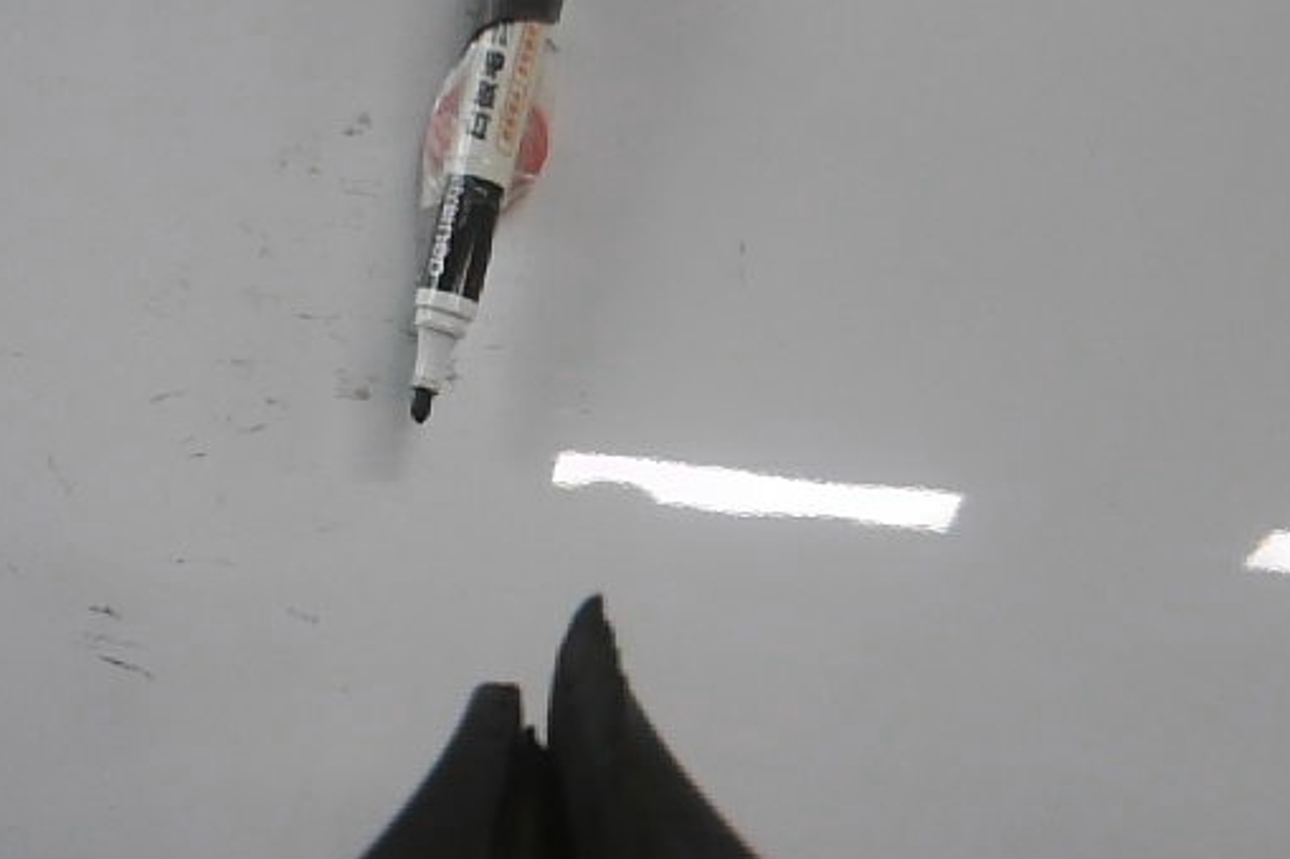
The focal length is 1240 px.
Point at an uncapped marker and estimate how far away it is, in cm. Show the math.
Position in the image: (480, 173)
Opposite edges: (422, 164), (534, 184)
Apparent size = sqrt((534 - 422)^2 + (184 - 164)^2) = 114 px
Actual size: about 2.9 cm
Distance from the camera = focal length * actual size / apparent size = 1240 * 2.9 / 114 = 31.5 cm
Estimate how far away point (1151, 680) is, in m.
0.328
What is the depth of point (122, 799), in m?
0.307
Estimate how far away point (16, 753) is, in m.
0.306
